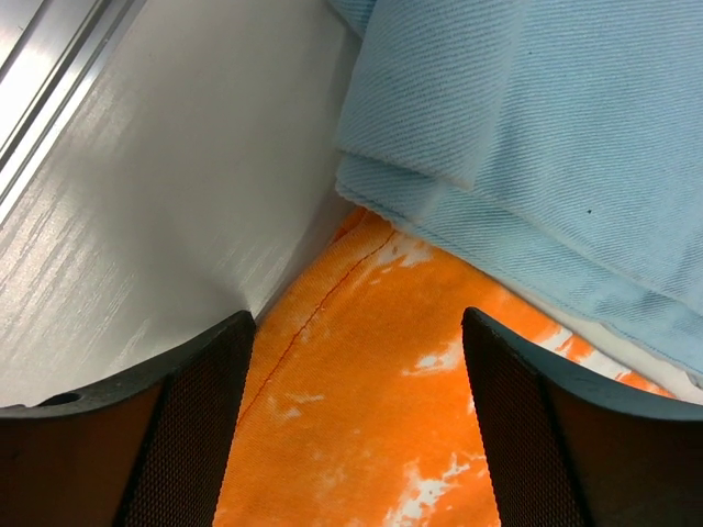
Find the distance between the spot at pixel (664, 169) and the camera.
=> ~6.6 inches.
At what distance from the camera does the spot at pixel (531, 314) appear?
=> ~8.1 inches.
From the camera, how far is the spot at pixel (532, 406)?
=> ~3.5 inches.
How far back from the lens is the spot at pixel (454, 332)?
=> ~7.4 inches.
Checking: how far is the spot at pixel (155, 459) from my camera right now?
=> ~3.1 inches.
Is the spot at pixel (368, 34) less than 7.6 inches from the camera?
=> Yes.
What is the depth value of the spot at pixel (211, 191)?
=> ~5.2 inches.
